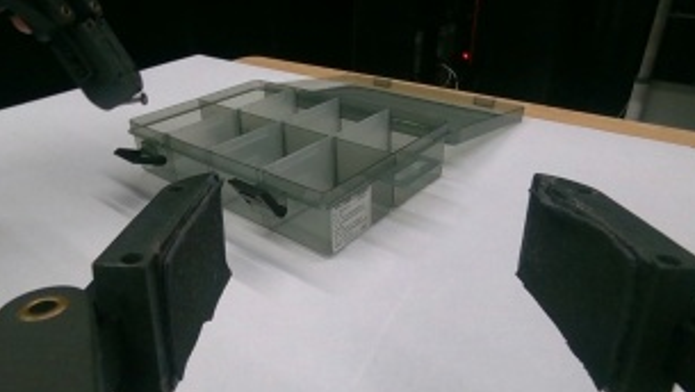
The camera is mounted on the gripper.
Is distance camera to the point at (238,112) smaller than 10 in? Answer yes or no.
No.
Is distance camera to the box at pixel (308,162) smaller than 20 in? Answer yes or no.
Yes.
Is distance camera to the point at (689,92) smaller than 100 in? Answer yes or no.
Yes.
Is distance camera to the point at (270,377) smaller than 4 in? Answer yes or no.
No.
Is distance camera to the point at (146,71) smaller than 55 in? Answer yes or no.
Yes.
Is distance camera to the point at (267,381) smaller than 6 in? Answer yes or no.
No.
